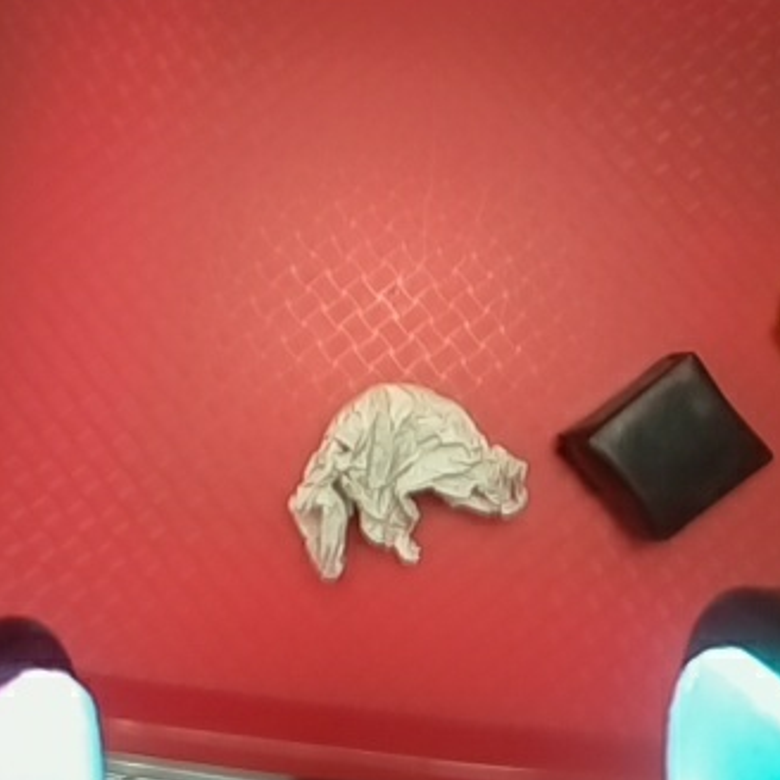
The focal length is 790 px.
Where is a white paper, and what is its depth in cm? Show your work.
Location: (400, 474)
Edges: (295, 521), (480, 433)
Size in the image = √((480 − 295)² + (521 − 433)²) = 205 px
Real size ≈ 7.3 cm
Distance from the camera = focal length × real size ÷ size in the image = 790 × 7.3 ÷ 205 = 28.1 cm
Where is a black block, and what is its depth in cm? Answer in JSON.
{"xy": [664, 443], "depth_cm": 26.3}
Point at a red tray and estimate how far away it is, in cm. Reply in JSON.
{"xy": [348, 89], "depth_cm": 30.4}
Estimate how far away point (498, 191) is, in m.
0.299
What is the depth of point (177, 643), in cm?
28.0
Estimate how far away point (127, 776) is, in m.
0.277
